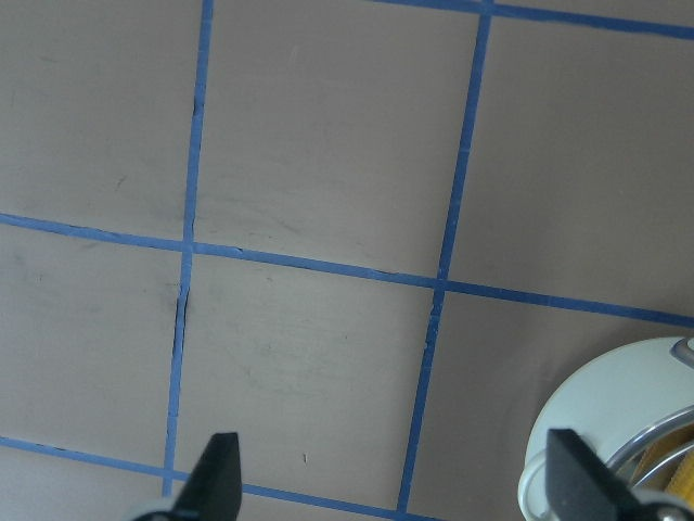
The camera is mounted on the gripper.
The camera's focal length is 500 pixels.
Prompt: How much distance separates the camera from the spot at pixel (133, 259)? Measure in cm. Leave out the unit.
Response: 47.8

Prompt: how far away is the spot at pixel (229, 151) from the camera in this shot
Measure in cm. Leave out the unit.
Response: 45.4

Prompt: Which is the far one, the spot at pixel (423, 175) or the spot at pixel (52, 499)?
Response: spot at pixel (52, 499)

Prompt: Tell me the distance from the camera to the spot at pixel (316, 42). Measure in cm. Leave out the unit.
Response: 43.2

Prompt: What's the distance to the spot at pixel (244, 212) from the camera position? Measure in cm. Leave out the unit.
Response: 46.1

Prompt: Quick one: depth of the spot at pixel (517, 257)? Measure in cm. Leave out the unit.
Response: 44.6

Prompt: How far is it from the spot at pixel (244, 212) over to the spot at pixel (133, 259)? Measure in cm. Leave out the unit.
Response: 11.9

